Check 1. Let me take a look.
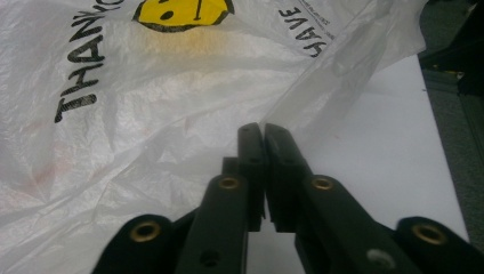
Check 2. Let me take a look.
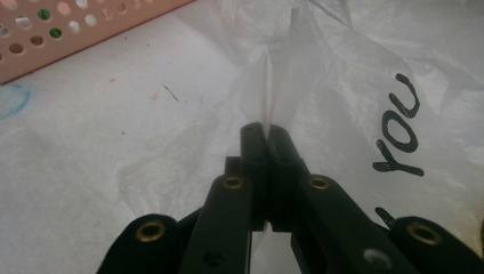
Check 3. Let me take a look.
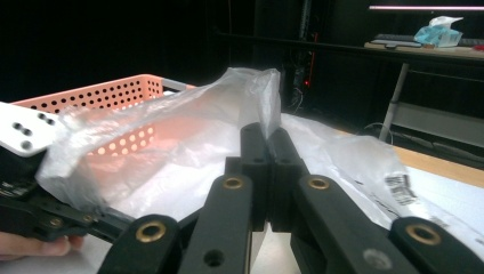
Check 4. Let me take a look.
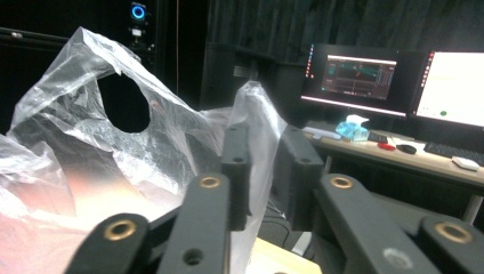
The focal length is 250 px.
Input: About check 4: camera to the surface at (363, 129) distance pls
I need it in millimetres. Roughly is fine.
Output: 1211 mm.
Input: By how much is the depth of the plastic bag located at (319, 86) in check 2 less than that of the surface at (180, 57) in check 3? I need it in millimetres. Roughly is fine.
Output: 1349 mm.
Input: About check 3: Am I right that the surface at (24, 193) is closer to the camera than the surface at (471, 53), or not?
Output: Yes.
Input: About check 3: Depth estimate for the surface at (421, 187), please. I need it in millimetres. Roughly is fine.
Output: 345 mm.
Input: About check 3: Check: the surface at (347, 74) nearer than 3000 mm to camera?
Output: Yes.
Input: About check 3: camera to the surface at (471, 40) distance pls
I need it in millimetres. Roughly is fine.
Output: 1146 mm.
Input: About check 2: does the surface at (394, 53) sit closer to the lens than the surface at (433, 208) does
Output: No.
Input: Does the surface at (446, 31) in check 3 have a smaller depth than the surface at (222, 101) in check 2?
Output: No.
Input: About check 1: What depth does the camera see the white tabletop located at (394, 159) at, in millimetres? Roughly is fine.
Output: 158 mm.
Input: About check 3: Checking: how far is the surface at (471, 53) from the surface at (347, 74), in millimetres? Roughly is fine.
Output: 871 mm.
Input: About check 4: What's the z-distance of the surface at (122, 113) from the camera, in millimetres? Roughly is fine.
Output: 1488 mm.
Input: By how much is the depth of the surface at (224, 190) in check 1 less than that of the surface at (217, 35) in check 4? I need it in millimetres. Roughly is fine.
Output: 2241 mm.
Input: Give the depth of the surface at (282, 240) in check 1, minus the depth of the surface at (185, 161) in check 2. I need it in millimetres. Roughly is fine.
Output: -24 mm.
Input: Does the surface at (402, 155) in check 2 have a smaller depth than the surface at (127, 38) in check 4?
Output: Yes.
